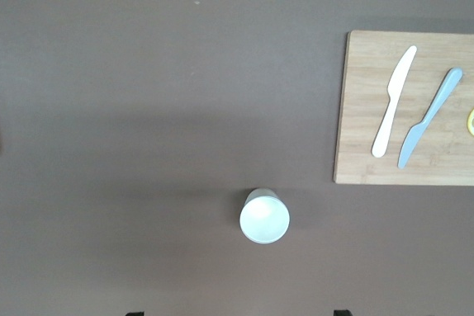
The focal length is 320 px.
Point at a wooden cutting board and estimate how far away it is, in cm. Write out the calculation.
Location: (448, 157)
Edges: (428, 184), (431, 33)
Apparent size = sqrt((431 - 428)**2 + (184 - 33)**2) = 151 px
Real size ~ 24.2 cm
Distance = focal length * real size / apparent size = 320 * 24.2 / 151 = 51.3 cm
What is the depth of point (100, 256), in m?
0.590
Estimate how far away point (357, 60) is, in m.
0.491
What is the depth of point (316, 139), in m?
0.537
